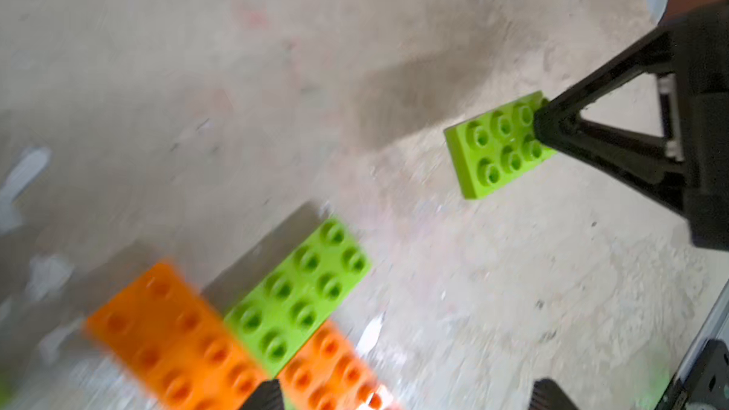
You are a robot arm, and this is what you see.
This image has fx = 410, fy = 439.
Determine whether the gripper lies to the right or left of the orange plate @ 157,325 in image coordinates. Answer: right
When the square lime brick @ 495,146 is moved to the orange plate @ 157,325, is the motion up or down in the image? Answer: down
Taking the orange plate @ 157,325 as reference, does the square lime brick @ 495,146 lie to the right or left of it in the picture? Answer: right
